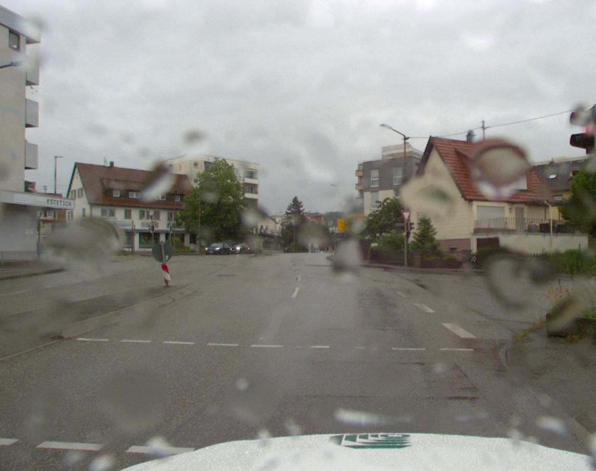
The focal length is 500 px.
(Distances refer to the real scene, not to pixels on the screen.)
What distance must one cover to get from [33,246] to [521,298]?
104ft

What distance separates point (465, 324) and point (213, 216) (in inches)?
2728

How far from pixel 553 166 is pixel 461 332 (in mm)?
54638

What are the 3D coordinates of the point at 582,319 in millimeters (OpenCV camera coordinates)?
(4065, 1179, 6634)

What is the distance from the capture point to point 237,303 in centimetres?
1271

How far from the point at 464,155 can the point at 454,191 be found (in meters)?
2.77

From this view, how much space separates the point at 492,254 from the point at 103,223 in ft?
200

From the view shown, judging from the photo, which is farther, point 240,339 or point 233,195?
point 233,195

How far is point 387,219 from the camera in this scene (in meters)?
41.8

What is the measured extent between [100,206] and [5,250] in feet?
141

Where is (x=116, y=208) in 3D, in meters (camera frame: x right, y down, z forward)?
(-25.35, -3.83, 75.90)

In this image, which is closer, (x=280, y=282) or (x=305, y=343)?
(x=305, y=343)

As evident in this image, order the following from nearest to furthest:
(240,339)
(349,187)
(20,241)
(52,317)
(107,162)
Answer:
(240,339), (52,317), (20,241), (349,187), (107,162)

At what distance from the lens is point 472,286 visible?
16658 mm

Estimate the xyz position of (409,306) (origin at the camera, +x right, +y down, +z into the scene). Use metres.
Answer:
(2.72, 1.69, 11.70)

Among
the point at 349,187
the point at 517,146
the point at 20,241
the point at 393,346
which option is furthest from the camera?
the point at 349,187

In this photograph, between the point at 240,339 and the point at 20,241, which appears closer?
the point at 240,339

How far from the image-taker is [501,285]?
1699 cm

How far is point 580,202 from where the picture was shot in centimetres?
3163

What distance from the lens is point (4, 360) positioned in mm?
6982

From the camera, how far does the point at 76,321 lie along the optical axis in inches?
360

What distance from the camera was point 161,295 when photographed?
13278mm

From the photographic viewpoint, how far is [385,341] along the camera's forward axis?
7.71 meters
